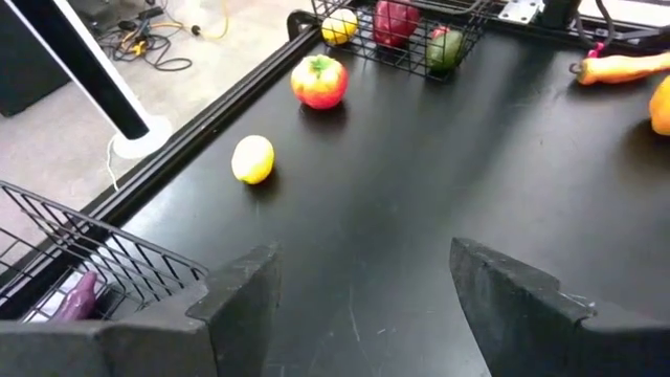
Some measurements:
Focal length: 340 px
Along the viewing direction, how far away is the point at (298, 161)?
457 mm
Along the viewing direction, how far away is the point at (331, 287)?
350 mm
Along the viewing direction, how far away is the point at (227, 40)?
2378 mm
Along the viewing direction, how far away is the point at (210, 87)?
2059 mm
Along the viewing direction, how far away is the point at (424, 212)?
391 mm
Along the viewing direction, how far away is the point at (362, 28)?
628 mm
